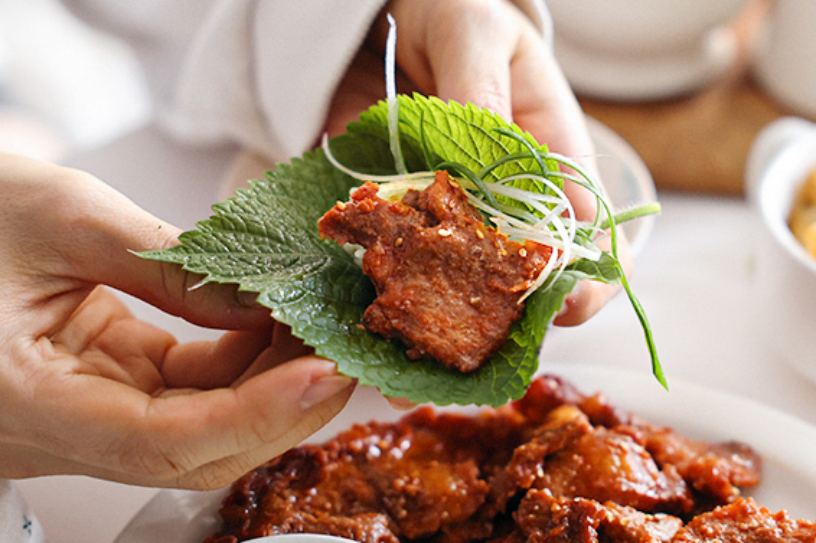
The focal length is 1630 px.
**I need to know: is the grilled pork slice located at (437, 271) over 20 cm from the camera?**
yep

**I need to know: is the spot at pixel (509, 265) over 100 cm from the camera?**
nope

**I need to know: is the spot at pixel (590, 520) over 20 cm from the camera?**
yep

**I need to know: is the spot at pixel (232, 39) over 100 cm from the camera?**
nope

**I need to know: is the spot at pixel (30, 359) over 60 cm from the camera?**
nope

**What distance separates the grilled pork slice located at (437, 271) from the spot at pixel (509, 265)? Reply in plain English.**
Taking depth into account, the grilled pork slice located at (437, 271) and the spot at pixel (509, 265) are 0.8 in apart.

